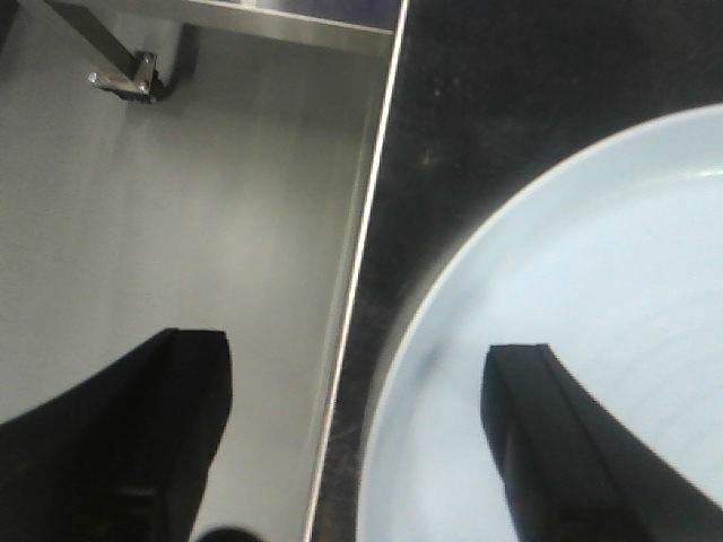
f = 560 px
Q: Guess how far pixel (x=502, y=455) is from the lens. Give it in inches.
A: 4.1 in
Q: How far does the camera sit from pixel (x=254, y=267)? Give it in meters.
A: 0.891 m
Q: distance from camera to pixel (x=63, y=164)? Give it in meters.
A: 0.921 m
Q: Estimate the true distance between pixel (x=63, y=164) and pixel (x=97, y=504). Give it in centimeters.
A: 96.0 cm
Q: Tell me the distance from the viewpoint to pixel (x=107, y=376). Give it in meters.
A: 0.097 m
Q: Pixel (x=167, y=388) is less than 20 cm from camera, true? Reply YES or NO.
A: YES
